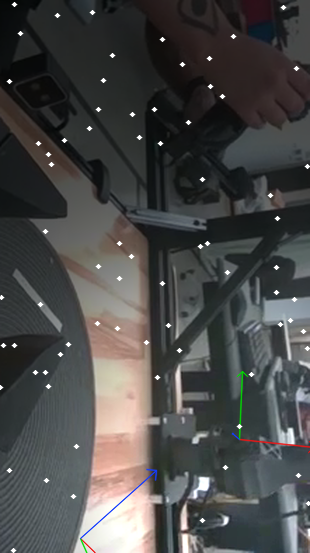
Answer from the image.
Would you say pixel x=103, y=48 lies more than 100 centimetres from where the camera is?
Yes.
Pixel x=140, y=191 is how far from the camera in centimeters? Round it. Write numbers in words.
Eighty-six centimetres.
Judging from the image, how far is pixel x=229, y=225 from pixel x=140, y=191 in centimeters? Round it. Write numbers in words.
Eighteen centimetres.
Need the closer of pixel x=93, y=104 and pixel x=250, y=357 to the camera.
Pixel x=250, y=357.
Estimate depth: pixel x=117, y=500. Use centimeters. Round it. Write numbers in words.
Fifty-nine centimetres.
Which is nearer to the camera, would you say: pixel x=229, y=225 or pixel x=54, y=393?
Pixel x=54, y=393.
